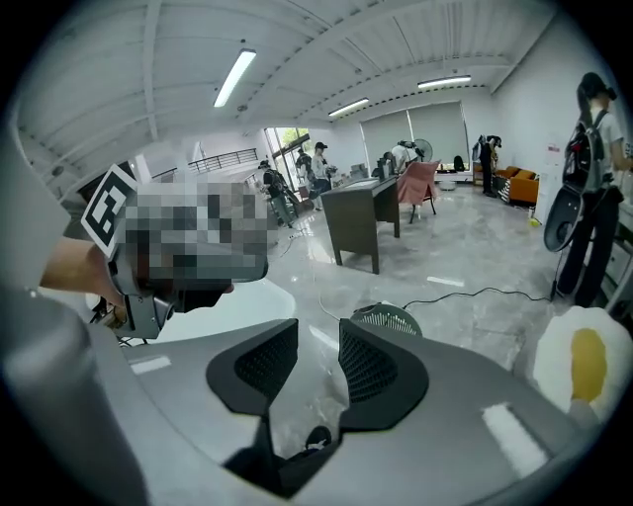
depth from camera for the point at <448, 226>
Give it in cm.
Looks like 156.6 centimetres.

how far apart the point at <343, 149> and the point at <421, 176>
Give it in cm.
Estimated: 449.2 centimetres.

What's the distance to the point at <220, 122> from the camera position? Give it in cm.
It's about 229.4 centimetres away.

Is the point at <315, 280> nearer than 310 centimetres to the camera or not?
Yes.

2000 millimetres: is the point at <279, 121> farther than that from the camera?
Yes.

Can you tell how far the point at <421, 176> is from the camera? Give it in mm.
It's roughly 1592 millimetres from the lens.

